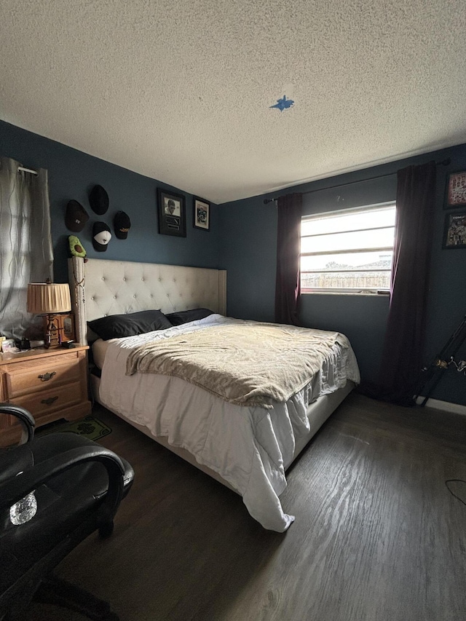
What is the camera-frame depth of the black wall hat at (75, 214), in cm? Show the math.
Edges: (75, 199), (75, 233)
Physical size across the line of sight ≈ 31.4 cm
Size in pixels = 233 - 199 = 34 px
Focal length ≈ 250 px
Depth = focal length · physical size / size in pixels = 250 · 31.4 / 34 = 230.9 cm
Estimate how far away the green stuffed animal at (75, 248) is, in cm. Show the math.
Edges: (73, 235), (79, 258)
Physical size across the line of sight ≈ 21.7 cm
Size in pixels = √((79 - 73)² + (258 - 235)²) = 24 px
Depth = focal length · physical size / size in pixels = 250 · 21.7 / 24 = 226.0 cm
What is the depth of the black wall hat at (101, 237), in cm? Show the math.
Edges: (101, 221), (101, 252)
Physical size across the line of sight ≈ 31.7 cm
Size in pixels = 252 - 221 = 31 px
Depth = focal length · physical size / size in pixels = 250 · 31.7 / 31 = 255.6 cm
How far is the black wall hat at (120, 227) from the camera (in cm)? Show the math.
Edges: (121, 211), (121, 240)
Physical size across the line of sight ≈ 32.1 cm
Size in pixels = 240 - 211 = 29 px
Depth = focal length · physical size / size in pixels = 250 · 32.1 / 29 = 276.7 cm
